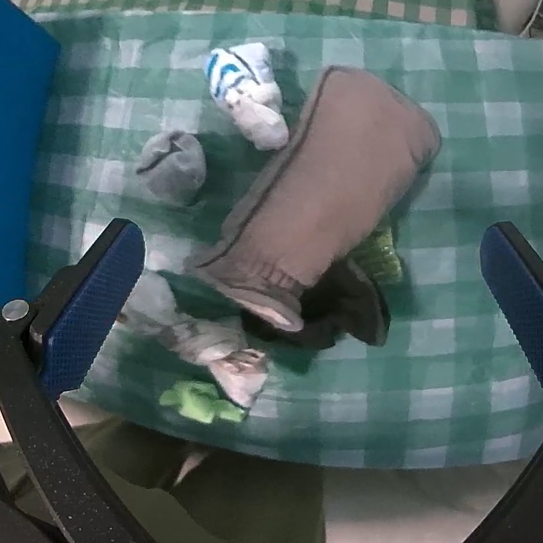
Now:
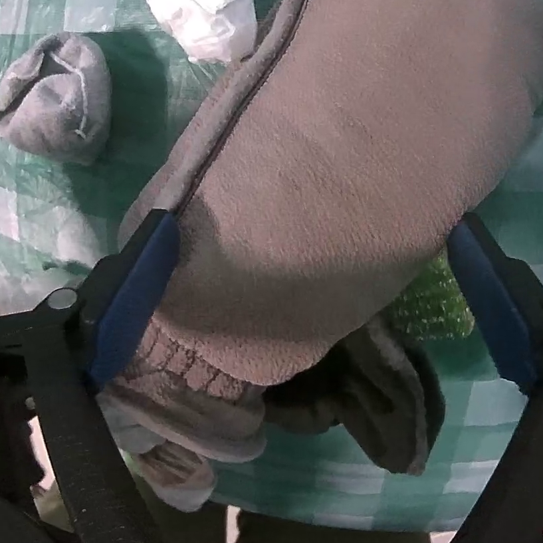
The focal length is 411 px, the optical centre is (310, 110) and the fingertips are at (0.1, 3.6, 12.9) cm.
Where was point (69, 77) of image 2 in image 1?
[188, 153]
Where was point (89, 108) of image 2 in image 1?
[200, 169]
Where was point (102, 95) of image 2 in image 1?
[203, 165]
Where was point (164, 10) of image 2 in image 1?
[248, 123]
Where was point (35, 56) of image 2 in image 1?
[165, 140]
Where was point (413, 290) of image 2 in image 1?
[368, 257]
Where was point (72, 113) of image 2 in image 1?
[192, 172]
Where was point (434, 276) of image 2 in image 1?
[379, 250]
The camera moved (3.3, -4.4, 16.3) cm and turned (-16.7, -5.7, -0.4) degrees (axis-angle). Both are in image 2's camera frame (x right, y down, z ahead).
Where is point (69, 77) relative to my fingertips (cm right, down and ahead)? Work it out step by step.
Match in image 1: (188, 153)
Lens distortion: too large to triangulate
Depth ~ 13.8 cm
Right of the camera ~ -9.3 cm
Down from the camera ~ -1.3 cm
Offset = (right, down, depth) - fingertips = (-9.3, -1.3, 13.8) - (0.1, 3.6, 12.9) = (-9.4, -4.9, 0.9) cm
Between the fingers? no
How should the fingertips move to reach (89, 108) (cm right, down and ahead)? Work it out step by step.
Match in image 1: (200, 169)
Lens distortion: too large to triangulate
Depth ~ 14.0 cm
Right of the camera ~ -8.4 cm
Down from the camera ~ -0.1 cm
Offset = (right, down, depth) - fingertips = (-8.4, -0.1, 14.0) - (0.1, 3.6, 12.9) = (-8.5, -3.7, 1.1) cm
Between the fingers? no
